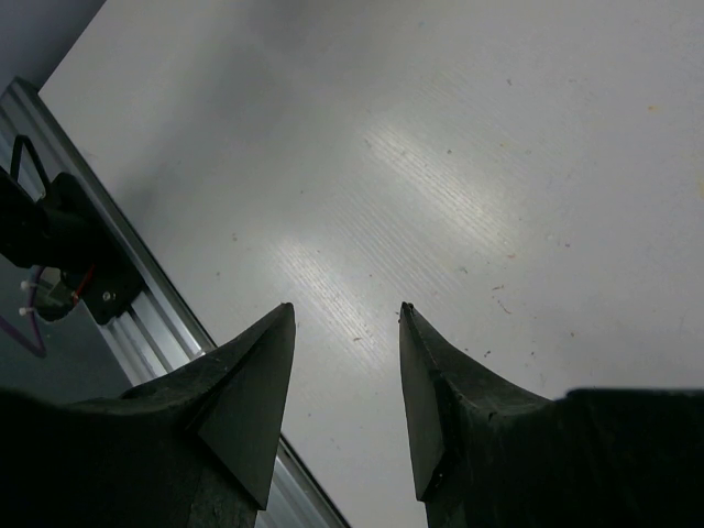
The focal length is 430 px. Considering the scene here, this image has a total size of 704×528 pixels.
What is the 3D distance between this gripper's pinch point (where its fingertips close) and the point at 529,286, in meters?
0.230

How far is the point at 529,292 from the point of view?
0.334m

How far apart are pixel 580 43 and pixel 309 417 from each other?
0.387 m

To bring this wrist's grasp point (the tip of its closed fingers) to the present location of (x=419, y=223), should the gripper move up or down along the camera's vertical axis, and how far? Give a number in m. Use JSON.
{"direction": "up", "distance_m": 0.051}

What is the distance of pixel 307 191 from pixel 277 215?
3.7cm

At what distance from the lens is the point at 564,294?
325 millimetres

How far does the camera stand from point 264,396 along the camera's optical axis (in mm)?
106

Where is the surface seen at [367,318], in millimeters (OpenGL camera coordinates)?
(6, -49, -375)

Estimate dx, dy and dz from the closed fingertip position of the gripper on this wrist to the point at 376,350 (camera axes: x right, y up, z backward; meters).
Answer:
(0.019, -0.057, -0.219)

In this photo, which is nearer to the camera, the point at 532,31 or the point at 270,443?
the point at 270,443

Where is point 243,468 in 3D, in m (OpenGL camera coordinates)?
(-0.024, -0.043, -0.089)

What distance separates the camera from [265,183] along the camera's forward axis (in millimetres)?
432

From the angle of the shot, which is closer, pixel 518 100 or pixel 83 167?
pixel 518 100

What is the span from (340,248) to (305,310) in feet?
0.216

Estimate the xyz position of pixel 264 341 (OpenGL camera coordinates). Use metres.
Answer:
(-0.024, -0.020, -0.108)

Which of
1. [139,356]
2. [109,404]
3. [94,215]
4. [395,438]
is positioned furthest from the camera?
[94,215]

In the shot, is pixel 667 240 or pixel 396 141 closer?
pixel 667 240

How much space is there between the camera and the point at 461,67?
38.0 centimetres

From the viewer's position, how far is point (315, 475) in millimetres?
370

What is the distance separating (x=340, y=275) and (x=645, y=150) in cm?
26.0

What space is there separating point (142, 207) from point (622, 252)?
47.3cm

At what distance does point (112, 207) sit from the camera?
1.630 feet

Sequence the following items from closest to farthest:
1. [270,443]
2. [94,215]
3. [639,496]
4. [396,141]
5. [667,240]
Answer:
[639,496], [270,443], [667,240], [396,141], [94,215]

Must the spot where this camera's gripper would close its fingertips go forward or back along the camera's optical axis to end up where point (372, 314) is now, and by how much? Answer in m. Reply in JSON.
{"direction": "forward", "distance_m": 0.225}

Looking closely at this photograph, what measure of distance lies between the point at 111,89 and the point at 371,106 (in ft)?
1.153

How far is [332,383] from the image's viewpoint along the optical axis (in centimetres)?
37.7

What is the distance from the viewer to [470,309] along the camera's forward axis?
0.347 metres
